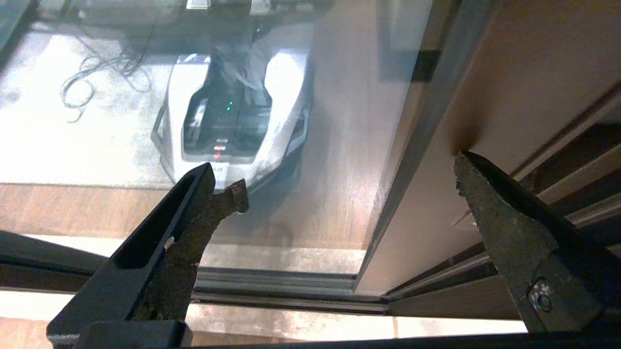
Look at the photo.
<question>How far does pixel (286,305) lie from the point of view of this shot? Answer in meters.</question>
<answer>1.090</answer>
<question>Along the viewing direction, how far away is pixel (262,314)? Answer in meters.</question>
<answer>1.094</answer>
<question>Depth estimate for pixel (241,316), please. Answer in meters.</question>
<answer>1.105</answer>
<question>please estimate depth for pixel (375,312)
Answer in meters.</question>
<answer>1.065</answer>
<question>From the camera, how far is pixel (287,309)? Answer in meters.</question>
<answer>1.090</answer>
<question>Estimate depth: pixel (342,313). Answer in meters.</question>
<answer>1.075</answer>
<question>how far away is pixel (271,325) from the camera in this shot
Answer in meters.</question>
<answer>1.078</answer>
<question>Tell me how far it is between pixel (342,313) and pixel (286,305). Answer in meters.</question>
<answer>0.193</answer>
